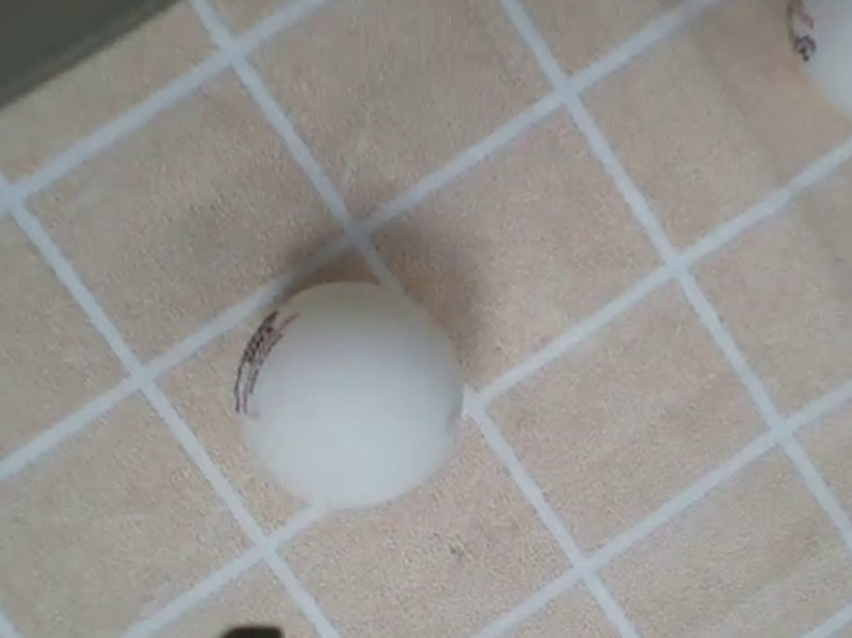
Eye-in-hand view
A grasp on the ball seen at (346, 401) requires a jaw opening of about 0.038 m.
